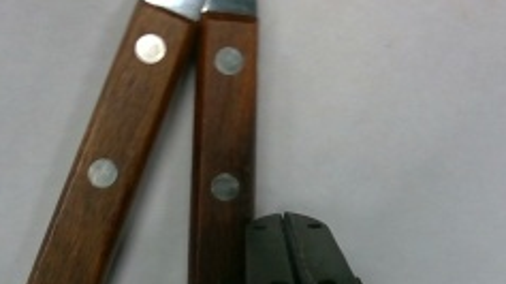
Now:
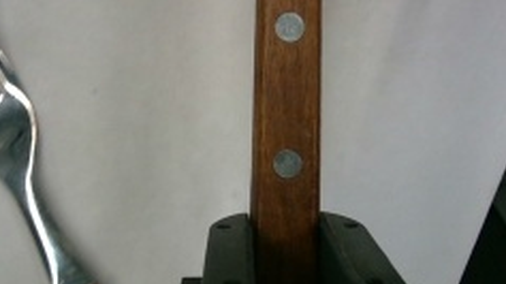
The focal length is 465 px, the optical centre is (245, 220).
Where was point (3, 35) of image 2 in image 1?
out of view
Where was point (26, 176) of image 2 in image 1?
out of view
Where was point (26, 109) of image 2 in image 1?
out of view
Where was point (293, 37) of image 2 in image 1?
moved
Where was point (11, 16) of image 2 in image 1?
out of view
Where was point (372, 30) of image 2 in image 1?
out of view
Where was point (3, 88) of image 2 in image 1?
out of view
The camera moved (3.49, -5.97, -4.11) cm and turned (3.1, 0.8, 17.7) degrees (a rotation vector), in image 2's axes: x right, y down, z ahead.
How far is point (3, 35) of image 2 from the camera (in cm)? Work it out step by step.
Match in image 1: out of view, so can't triangulate
Depth ≈ 14.6 cm
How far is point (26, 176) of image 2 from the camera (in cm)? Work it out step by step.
Match in image 1: out of view, so can't triangulate
Depth ≈ 14.7 cm
